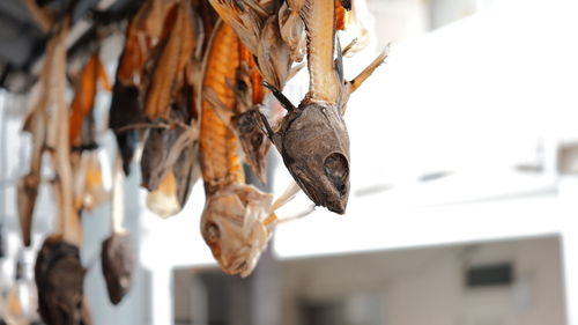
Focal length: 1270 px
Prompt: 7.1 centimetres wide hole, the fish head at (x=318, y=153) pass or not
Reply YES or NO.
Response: YES

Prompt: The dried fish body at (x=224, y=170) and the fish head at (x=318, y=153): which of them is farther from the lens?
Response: The dried fish body

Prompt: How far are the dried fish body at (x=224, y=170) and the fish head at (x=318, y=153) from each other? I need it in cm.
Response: Around 26.8 centimetres

